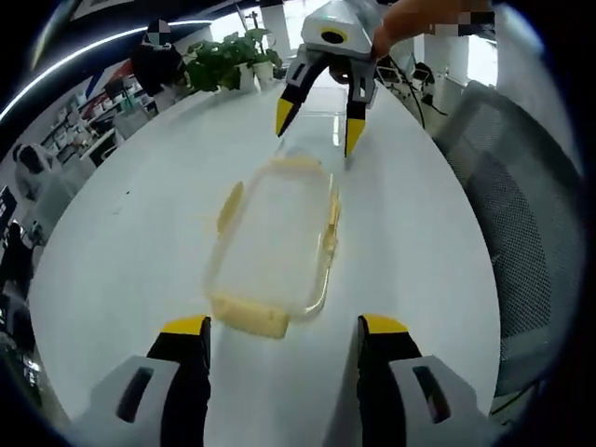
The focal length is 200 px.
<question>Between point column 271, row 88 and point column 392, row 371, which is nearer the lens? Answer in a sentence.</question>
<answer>Point column 392, row 371 is nearer the lens.</answer>
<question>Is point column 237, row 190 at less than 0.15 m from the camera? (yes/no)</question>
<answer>No.</answer>
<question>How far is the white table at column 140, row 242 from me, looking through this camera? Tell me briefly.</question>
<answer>Roughly 0.219 m.</answer>
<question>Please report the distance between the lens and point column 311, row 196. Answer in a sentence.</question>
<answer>It's roughly 0.222 m from the lens.</answer>
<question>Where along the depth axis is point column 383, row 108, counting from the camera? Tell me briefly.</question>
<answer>Around 0.395 m.</answer>
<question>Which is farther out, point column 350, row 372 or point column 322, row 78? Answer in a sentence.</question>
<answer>It's point column 322, row 78.</answer>
